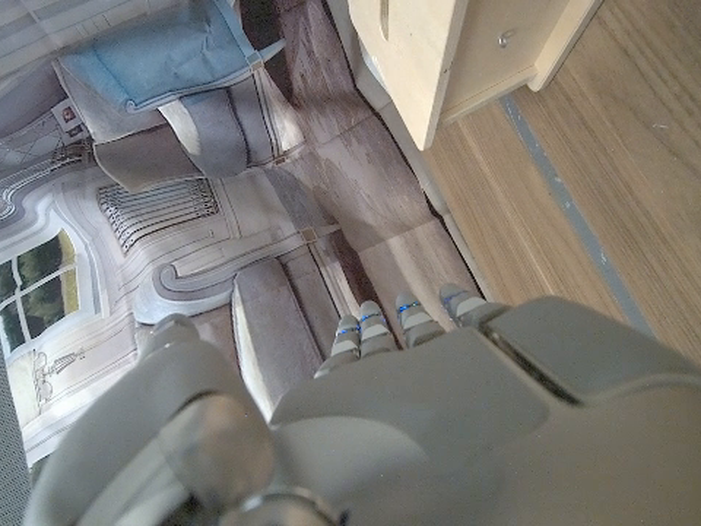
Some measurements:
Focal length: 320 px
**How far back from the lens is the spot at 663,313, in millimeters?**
~266 millimeters.

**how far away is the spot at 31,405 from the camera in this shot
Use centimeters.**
~49.9 centimeters.

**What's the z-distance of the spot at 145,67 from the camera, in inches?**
~23.3 inches.

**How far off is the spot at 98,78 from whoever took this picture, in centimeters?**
~60.4 centimeters.

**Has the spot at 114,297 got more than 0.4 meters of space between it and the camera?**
Yep.

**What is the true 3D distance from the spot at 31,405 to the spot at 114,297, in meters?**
~0.229 meters.

